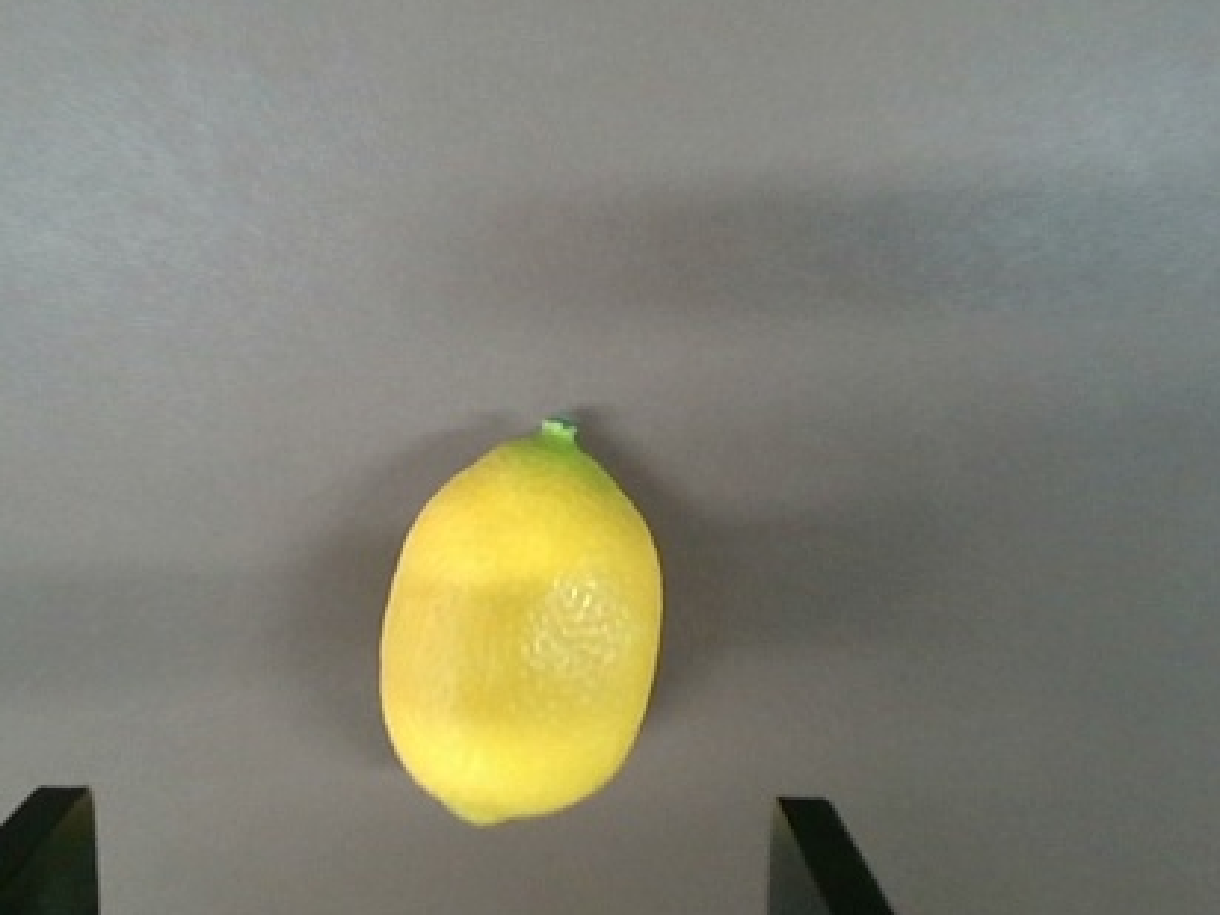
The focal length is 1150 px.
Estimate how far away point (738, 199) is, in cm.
28.1
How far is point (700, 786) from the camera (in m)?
0.306
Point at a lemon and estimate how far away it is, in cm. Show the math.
Location: (519, 641)
Edges: (511, 817), (532, 436)
Apparent span = √((532 − 511)² + (817 − 436)²) = 382 px
Actual span ≈ 8.5 cm
Depth = focal length × actual span ÷ apparent span = 1150 × 8.5 ÷ 382 = 25.6 cm
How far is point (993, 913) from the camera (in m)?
0.314
